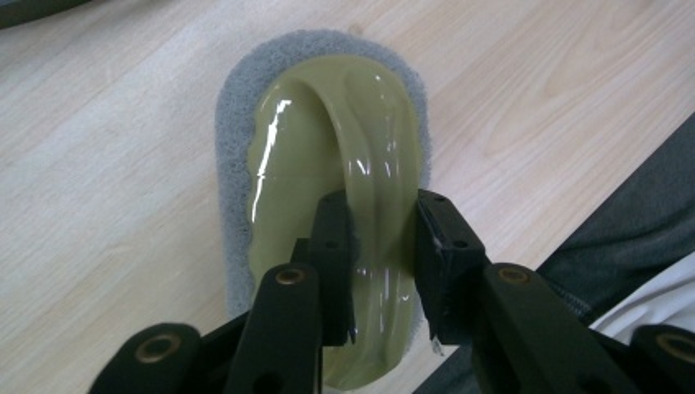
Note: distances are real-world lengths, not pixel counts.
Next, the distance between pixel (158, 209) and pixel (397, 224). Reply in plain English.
The 3D distance between pixel (158, 209) and pixel (397, 224) comes to 9.4 cm.

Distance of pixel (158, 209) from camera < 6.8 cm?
No.

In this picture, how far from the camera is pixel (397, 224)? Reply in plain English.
The depth at pixel (397, 224) is 9.9 cm.

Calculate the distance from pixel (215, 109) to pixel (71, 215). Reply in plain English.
The vector from pixel (215, 109) to pixel (71, 215) has a length of 6.5 cm.

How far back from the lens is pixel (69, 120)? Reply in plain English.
From the viewpoint of this photo, pixel (69, 120) is 12.4 cm away.

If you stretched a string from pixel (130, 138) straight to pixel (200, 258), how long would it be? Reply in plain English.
The actual distance between pixel (130, 138) and pixel (200, 258) is close to 5.2 cm.

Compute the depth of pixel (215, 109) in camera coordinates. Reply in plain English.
From the viewpoint of this photo, pixel (215, 109) is 13.1 cm away.

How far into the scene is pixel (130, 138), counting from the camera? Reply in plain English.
From the viewpoint of this photo, pixel (130, 138) is 13.0 cm away.

